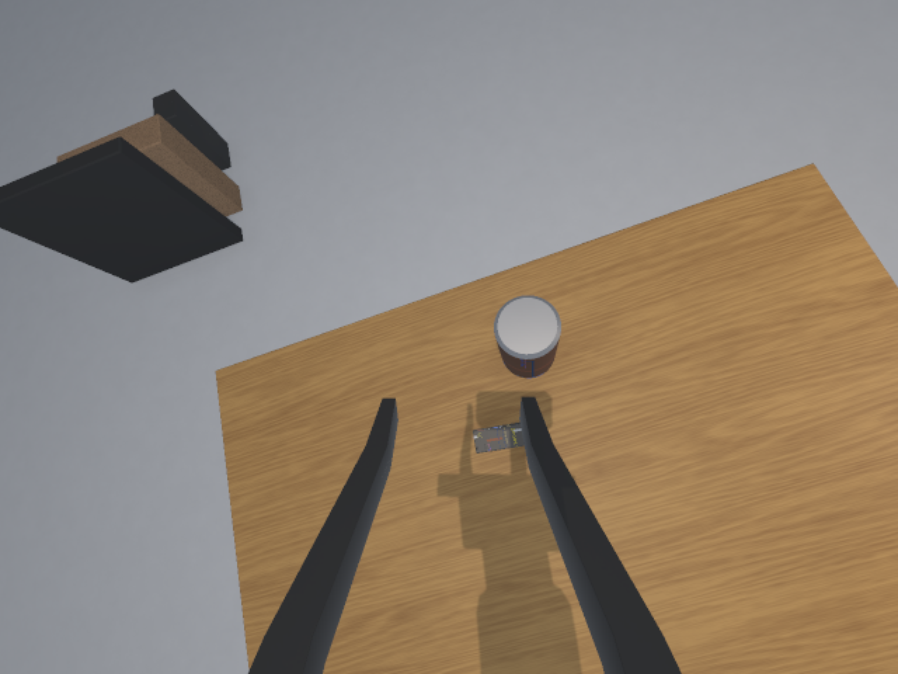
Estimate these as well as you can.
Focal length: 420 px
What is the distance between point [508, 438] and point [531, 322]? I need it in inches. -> 6
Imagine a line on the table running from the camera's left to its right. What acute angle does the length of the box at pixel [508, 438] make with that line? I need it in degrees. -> 9
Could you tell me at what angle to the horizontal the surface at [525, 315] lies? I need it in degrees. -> 0
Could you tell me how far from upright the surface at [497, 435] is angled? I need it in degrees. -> 90
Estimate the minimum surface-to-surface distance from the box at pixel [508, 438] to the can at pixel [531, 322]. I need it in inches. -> 2
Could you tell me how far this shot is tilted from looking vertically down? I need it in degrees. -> 19
